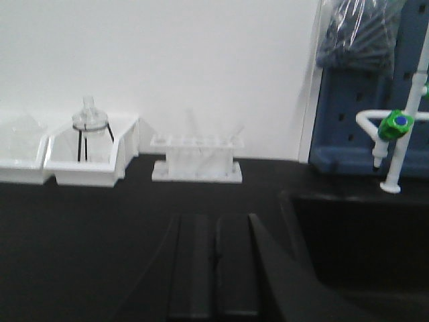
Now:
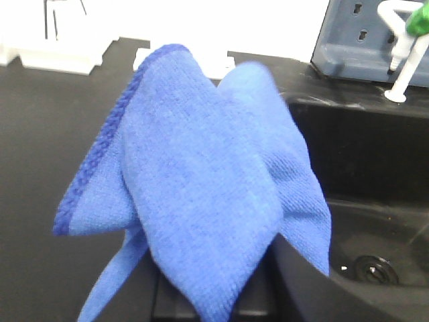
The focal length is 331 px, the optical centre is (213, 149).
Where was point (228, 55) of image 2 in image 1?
[234, 161]
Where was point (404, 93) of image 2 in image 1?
[398, 184]
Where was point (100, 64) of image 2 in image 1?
[123, 177]
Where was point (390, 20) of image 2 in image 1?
[366, 127]
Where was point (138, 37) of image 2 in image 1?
[155, 152]
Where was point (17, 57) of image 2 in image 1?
[53, 177]
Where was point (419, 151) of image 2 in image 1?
[425, 239]
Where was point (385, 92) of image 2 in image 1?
[380, 184]
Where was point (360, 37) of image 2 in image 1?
[349, 139]
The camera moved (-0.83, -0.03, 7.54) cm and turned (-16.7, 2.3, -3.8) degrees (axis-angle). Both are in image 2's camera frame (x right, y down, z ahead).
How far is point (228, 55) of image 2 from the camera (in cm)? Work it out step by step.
In image 1: (234, 161)
Lens distortion: small
Corrected for the turn = (234, 161) rotated by (16.7, -2.3, 3.8) degrees = (223, 64)
Disparity in y = 64 − 55 = 9 px, too small to triangulate
Estimated depth ≈ 80.7 cm
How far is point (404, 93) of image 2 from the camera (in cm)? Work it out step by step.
In image 1: (398, 184)
Lens distortion: small
Corrected for the turn = (398, 184) rotated by (16.7, -2.3, 3.8) degrees = (383, 99)
Disparity in x = 383 − 404 = -21 px
Pixels from centre = 383 − 213 = 170 px
Depth = (focal length × move right − pixels from centre × move ahead) ÷ disparity = (331 × (-0.83) − 170 × 7.54) ÷ (-21) = (-274.73 − 1281.8) ÷ (-21) = -1556.53 ÷ (-21) = 74.1 cm
